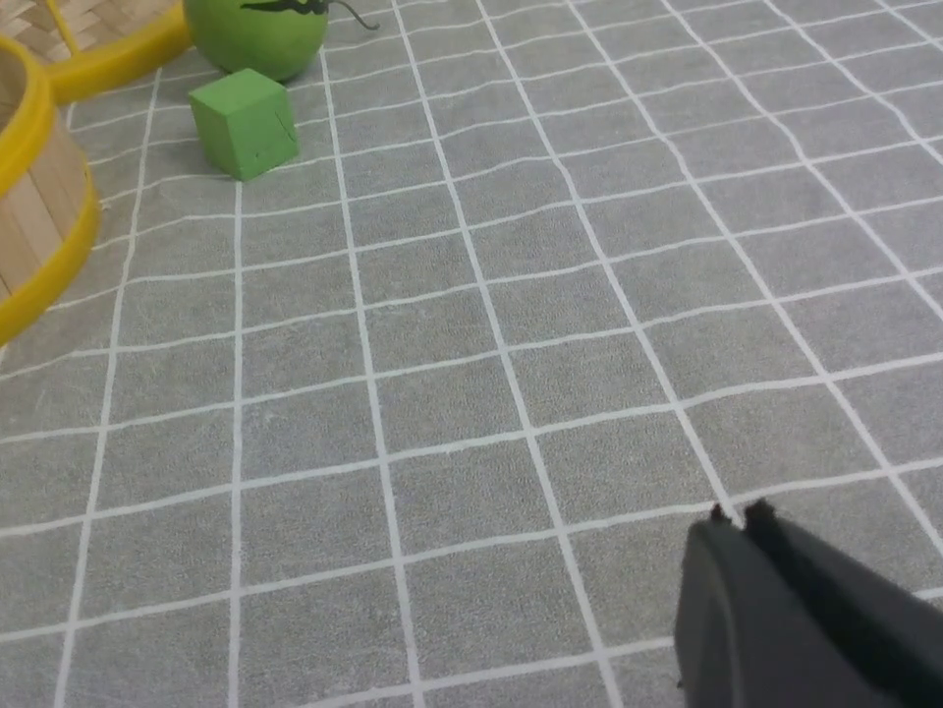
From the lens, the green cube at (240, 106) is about 41 centimetres away.
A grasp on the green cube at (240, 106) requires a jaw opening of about 5 centimetres.
